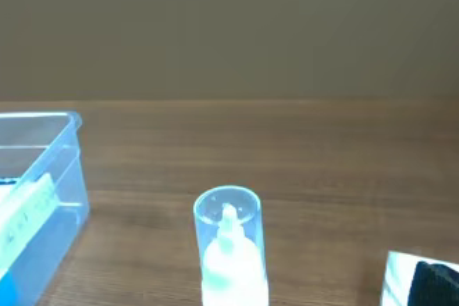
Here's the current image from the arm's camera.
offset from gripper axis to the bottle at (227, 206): Right: 0.3 inches; down: 1.7 inches.
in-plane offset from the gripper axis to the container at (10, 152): Left: 7.3 inches; down: 5.3 inches.
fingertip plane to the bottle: 3.5 inches.
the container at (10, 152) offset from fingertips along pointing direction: 11.7 inches.
